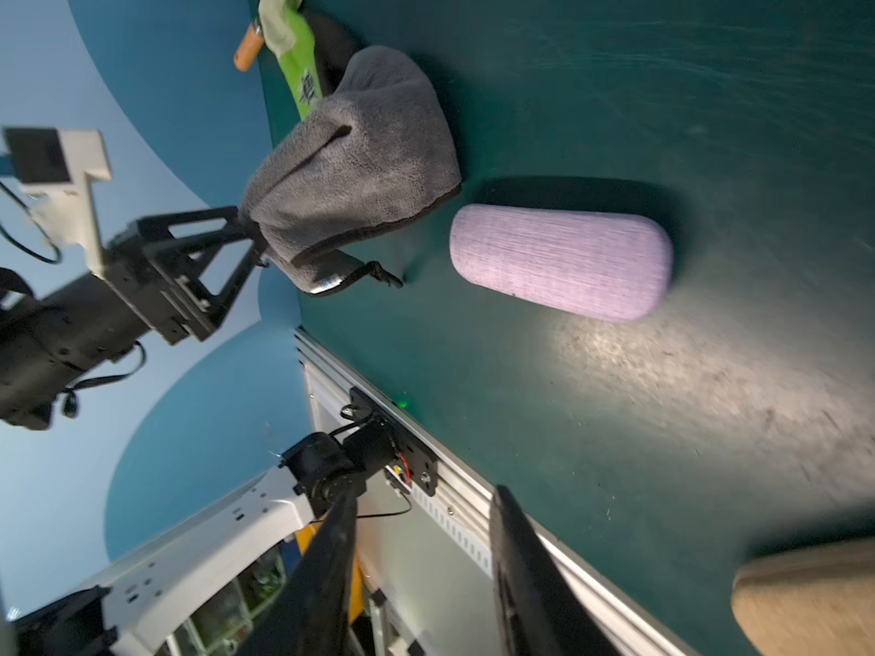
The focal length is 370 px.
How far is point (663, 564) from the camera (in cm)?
27.4
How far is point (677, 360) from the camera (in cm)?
23.0
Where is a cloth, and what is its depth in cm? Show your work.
Location: (363, 169)
Edge pixels: (267, 243), (436, 96)
Size in the image = sqrt((436 - 267)^2 + (243 - 96)^2) = 224 px
Actual size: about 16.7 cm
Depth = focal length * actual size / size in the image = 370 * 16.7 / 224 = 27.6 cm
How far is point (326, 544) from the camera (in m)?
0.07
